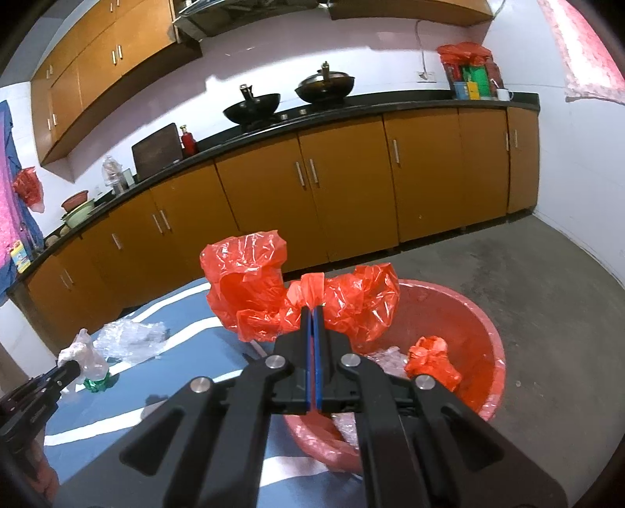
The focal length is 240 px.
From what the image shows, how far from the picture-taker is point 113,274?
118.5cm

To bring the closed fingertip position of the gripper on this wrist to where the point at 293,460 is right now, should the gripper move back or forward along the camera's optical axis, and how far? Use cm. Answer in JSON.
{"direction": "forward", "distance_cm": 4.7}

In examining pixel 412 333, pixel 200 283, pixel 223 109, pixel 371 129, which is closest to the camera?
pixel 412 333

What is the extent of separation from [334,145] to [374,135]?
0.186 meters

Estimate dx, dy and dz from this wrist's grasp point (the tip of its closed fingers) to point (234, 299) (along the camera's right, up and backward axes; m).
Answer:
(-0.046, 0.010, -0.006)

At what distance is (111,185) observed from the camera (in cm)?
122.5

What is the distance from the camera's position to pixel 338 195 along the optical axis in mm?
1050

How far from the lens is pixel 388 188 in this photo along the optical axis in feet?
3.400

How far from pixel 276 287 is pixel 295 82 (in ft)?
5.068

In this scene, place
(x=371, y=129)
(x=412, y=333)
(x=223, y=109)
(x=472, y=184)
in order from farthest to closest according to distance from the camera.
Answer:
(x=223, y=109)
(x=472, y=184)
(x=371, y=129)
(x=412, y=333)

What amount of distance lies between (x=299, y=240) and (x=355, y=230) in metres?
0.273

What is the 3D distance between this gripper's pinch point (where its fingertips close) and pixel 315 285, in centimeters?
2.0

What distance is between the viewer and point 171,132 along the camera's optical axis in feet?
4.197

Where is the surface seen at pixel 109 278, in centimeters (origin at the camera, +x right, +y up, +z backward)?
(-136.9, -16.3, -119.9)

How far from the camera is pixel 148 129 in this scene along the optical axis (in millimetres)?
1264

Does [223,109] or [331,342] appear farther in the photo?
[223,109]

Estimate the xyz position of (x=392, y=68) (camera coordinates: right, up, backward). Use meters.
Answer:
(0.541, 1.235, -1.165)

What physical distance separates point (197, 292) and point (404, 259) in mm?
1021

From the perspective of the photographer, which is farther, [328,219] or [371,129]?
[328,219]

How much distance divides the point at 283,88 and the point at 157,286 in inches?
57.09

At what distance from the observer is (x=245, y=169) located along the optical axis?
964mm

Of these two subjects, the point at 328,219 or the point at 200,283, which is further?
the point at 328,219

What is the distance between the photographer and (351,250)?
47.19 inches

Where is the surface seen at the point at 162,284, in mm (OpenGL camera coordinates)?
(-895, -180, -1240)

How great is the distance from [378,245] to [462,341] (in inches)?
36.96

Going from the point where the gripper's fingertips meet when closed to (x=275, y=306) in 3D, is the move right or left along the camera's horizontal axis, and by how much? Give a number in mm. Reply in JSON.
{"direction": "left", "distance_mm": 22}

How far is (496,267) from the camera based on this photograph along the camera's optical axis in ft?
2.996
